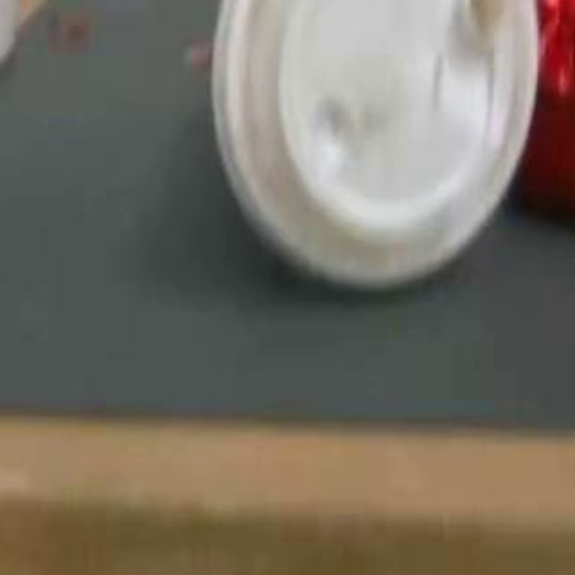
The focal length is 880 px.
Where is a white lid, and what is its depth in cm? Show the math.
Position in the image: (374, 63)
Opposite edges: (212, 64), (536, 64)
Size in pixels = 536 − 212 = 324 px
Physical size ≈ 8.7 cm
Depth = focal length × physical size ÷ size in pixels = 880 × 8.7 ÷ 324 = 23.6 cm
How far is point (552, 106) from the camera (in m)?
0.263
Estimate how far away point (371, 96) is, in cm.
22.5
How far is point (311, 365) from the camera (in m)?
0.222
